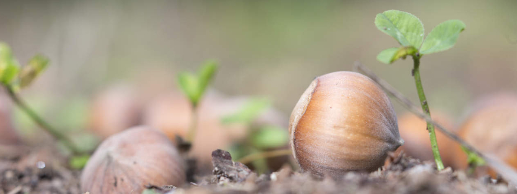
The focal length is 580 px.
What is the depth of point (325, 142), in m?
0.097
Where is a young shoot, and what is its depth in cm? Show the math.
Location: (416, 50)
Opposite edges: (409, 13), (443, 168)
Size in the image = √((443 - 409)² + (168 - 13)²) = 159 px
Physical size ≈ 2.7 cm
Depth = focal length × physical size / size in the image = 580 × 2.7 / 159 = 9.8 cm
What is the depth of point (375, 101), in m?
0.099
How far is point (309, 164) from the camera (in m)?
0.099
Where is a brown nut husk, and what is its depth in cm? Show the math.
Location: (343, 125)
Opposite edges: (291, 142), (392, 108)
Size in the image = √((392 - 291)² + (142 - 108)²) = 107 px
Physical size ≈ 1.8 cm
Depth = focal length × physical size / size in the image = 580 × 1.8 / 107 = 9.8 cm
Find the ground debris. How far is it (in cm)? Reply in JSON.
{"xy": [228, 168], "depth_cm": 9.8}
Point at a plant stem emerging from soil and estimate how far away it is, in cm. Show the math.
Location: (426, 111)
Opposite edges: (414, 54), (440, 170)
Size in the image = √((440 - 414)² + (170 - 54)²) = 119 px
Physical size ≈ 2.0 cm
Depth = focal length × physical size / size in the image = 580 × 2.0 / 119 = 9.7 cm
